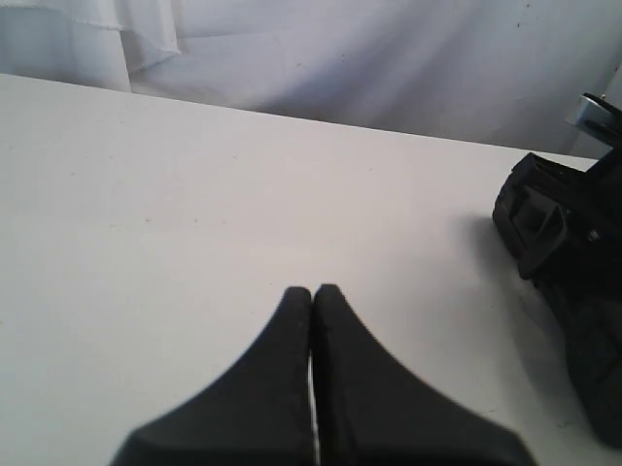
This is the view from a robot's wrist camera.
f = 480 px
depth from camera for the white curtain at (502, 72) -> Measured from the camera, the white curtain at (502, 72) is 82.5 cm away.
